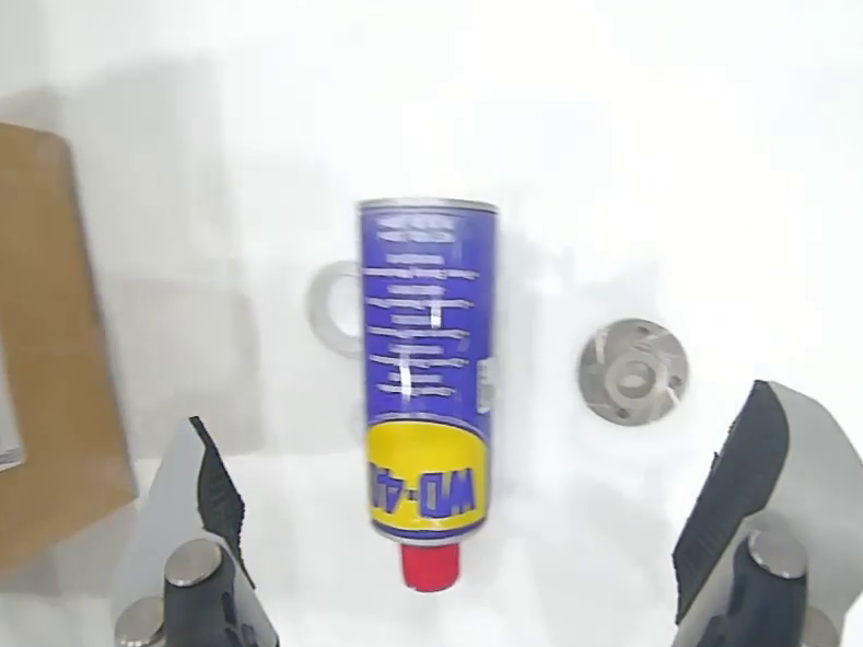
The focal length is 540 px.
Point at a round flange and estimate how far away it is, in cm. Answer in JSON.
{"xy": [631, 371], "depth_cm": 26.7}
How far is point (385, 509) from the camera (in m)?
0.26
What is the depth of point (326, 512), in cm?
33.1
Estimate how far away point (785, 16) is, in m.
0.24
